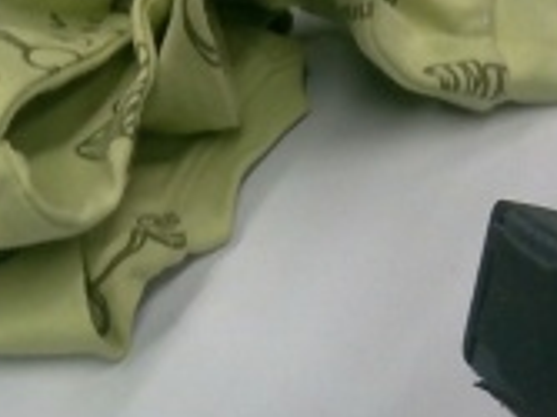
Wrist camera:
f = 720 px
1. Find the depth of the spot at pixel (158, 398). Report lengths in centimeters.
17.6
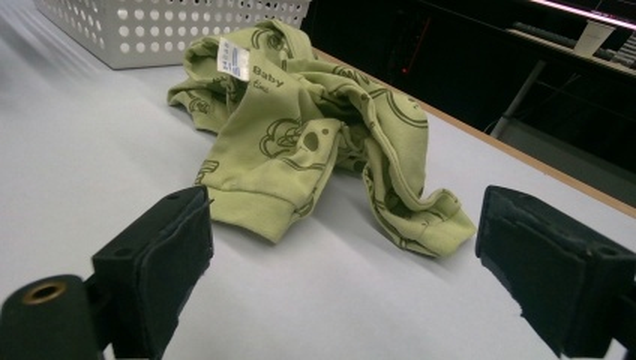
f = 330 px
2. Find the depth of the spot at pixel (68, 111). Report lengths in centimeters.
24.7
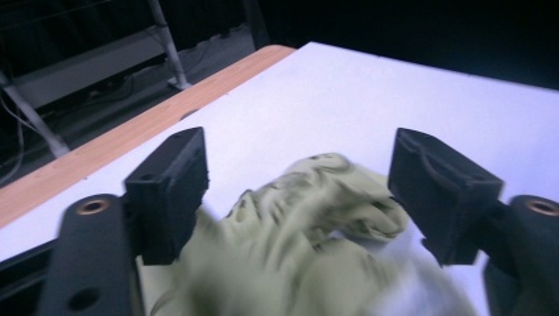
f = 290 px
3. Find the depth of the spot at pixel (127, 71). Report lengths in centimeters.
167.5
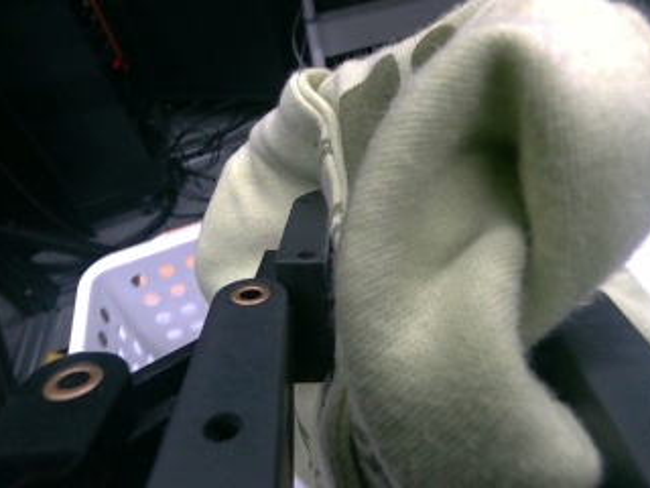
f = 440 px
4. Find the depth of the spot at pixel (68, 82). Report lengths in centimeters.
122.2
